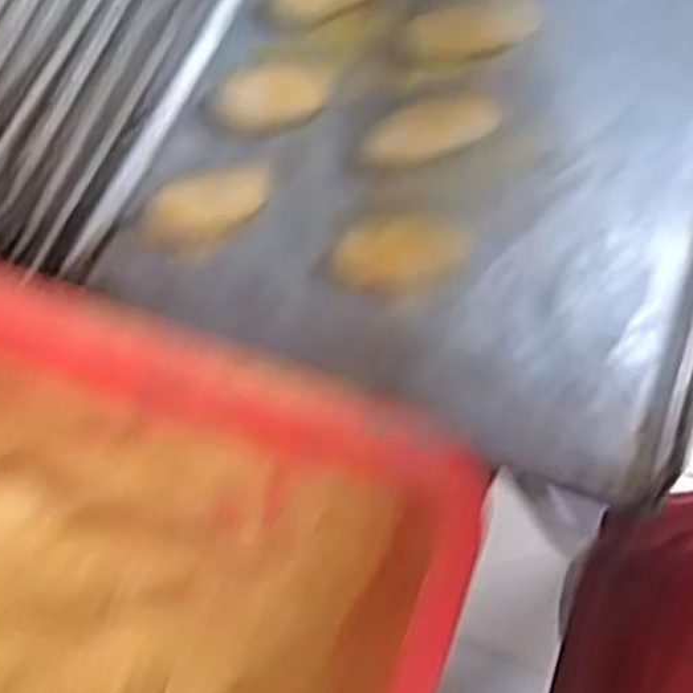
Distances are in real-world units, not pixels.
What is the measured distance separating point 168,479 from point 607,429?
22.4 centimetres

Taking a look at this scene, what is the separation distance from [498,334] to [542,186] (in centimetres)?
10.0

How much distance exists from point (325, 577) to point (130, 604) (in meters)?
0.094

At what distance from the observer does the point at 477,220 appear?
0.582 metres

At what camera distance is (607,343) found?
1.826 feet

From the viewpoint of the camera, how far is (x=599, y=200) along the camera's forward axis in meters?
0.592

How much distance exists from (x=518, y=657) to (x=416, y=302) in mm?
892

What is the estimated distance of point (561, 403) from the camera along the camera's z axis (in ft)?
1.768

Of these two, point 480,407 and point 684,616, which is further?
point 480,407

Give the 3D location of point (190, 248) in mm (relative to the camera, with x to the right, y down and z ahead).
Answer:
(-84, -53, 558)

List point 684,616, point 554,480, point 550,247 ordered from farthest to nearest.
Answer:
point 550,247
point 554,480
point 684,616

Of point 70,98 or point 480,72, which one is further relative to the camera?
point 480,72

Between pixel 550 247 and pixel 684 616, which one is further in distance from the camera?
pixel 550 247

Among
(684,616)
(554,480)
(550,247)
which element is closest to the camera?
(684,616)

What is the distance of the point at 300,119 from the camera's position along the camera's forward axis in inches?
23.26

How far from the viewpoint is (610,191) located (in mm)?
595

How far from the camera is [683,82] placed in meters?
0.617

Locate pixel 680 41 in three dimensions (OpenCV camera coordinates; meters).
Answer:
(0.202, -0.184, 0.625)

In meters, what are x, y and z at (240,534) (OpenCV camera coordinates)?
(-0.053, 0.093, 0.528)

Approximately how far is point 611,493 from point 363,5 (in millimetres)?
319

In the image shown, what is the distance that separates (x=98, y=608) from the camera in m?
0.502

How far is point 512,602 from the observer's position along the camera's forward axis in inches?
52.94

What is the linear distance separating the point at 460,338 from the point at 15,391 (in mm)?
232
